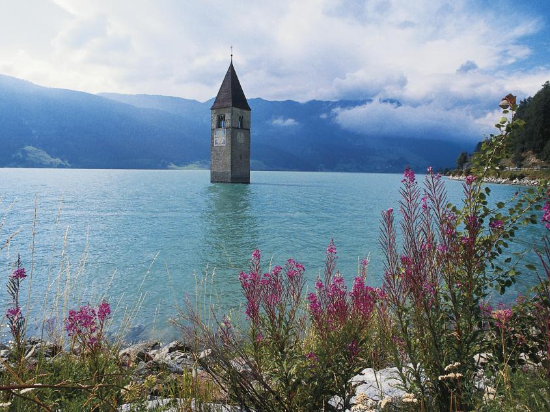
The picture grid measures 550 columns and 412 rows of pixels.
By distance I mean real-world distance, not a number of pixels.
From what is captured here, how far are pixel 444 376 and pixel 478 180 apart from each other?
1.91 meters

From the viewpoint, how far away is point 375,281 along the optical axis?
437 inches

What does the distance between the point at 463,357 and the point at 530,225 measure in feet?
75.0

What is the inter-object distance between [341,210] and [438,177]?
29.0 metres

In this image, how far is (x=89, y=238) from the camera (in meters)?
17.8

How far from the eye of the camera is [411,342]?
112 inches

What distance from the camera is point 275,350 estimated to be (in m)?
2.60

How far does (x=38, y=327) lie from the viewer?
7568 millimetres

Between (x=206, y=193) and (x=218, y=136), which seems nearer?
(x=206, y=193)

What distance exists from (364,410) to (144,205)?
112 feet

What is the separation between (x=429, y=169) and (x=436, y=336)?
1.32m

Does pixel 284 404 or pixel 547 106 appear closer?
pixel 284 404

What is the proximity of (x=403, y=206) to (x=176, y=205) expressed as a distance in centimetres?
3283

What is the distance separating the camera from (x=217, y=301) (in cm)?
909

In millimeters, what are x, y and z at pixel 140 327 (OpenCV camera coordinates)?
(-3014, 2728, 7906)

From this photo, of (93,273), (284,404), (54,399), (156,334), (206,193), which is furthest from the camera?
(206,193)

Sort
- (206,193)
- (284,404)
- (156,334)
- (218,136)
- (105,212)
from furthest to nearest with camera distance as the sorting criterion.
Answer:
(218,136)
(206,193)
(105,212)
(156,334)
(284,404)

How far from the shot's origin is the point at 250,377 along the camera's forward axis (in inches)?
107

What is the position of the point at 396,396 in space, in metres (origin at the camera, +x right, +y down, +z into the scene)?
(0.98, 1.54, 2.87)

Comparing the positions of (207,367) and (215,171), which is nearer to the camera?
(207,367)

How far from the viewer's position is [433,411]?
2.61 m

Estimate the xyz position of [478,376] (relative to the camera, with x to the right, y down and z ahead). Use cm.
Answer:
(171, 144, 302)

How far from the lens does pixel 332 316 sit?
2.95 meters
